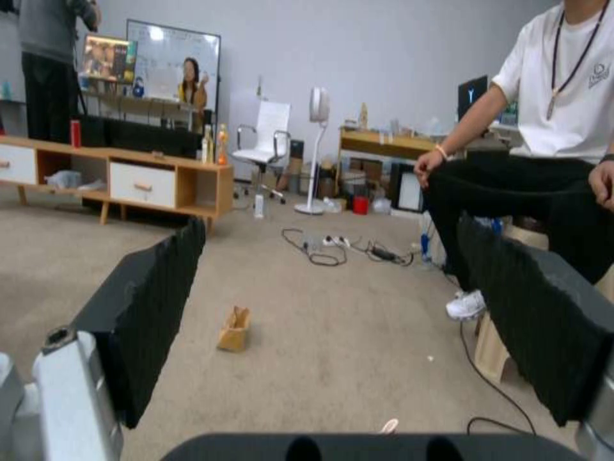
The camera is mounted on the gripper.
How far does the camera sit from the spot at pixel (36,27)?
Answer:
93 inches.
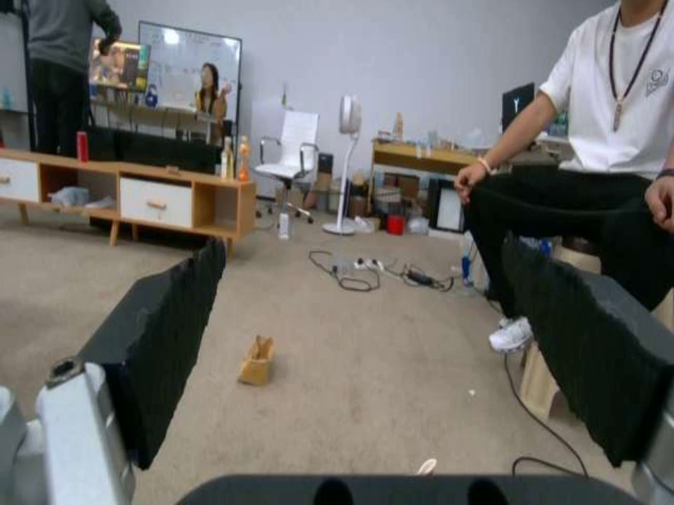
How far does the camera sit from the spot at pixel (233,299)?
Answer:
65 inches.
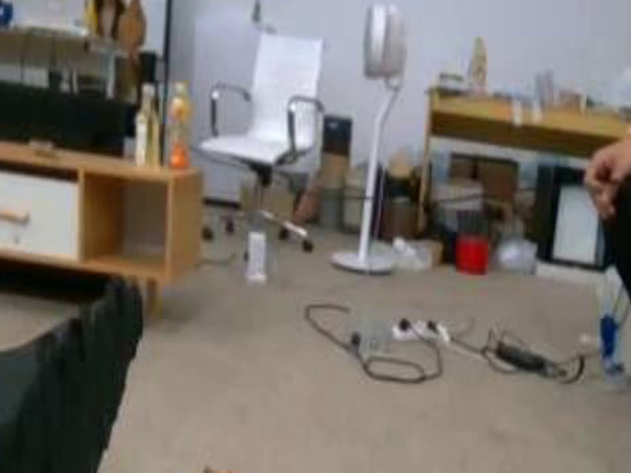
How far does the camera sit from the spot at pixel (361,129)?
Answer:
187 inches.
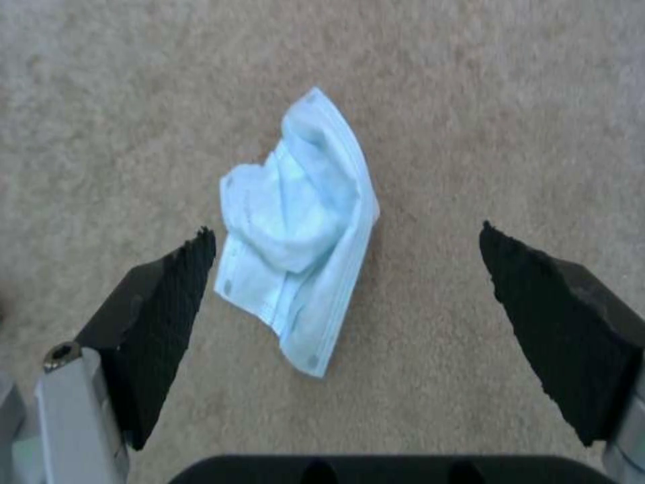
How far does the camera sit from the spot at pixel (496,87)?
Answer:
8 inches.
